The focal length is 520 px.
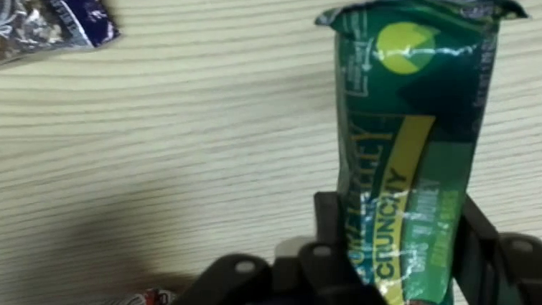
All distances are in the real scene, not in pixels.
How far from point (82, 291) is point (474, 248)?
26.7 cm

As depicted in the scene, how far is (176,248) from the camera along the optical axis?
0.316 meters

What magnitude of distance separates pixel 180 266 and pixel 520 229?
204 millimetres

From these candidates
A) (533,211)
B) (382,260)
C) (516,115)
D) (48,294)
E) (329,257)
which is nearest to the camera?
(329,257)

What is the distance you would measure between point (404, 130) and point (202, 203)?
0.191 metres

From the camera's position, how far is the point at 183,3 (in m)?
0.258

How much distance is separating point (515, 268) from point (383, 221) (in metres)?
0.039

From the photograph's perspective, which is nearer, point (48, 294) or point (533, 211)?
point (533, 211)

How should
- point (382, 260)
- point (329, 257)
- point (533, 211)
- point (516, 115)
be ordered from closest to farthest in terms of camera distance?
1. point (329, 257)
2. point (382, 260)
3. point (516, 115)
4. point (533, 211)

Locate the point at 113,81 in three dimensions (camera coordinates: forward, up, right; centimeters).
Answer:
(27.5, 3.6, -8.1)

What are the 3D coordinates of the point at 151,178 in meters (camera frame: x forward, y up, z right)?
(0.297, -0.015, -0.067)

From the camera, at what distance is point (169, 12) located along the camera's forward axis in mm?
260

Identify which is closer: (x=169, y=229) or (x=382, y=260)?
(x=382, y=260)

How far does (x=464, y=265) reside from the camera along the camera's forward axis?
0.144 m

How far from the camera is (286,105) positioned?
0.276 m

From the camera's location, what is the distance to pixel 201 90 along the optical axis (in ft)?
0.902

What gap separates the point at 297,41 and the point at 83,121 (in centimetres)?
12.1

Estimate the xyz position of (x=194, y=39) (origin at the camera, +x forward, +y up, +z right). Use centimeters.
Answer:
(26.5, 5.6, -3.8)

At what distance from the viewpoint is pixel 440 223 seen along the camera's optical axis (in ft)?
0.460

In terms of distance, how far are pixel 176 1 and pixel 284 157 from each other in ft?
0.320

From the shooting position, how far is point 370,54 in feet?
0.403

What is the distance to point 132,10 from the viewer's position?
10.24 inches

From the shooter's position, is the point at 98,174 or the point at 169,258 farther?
the point at 169,258
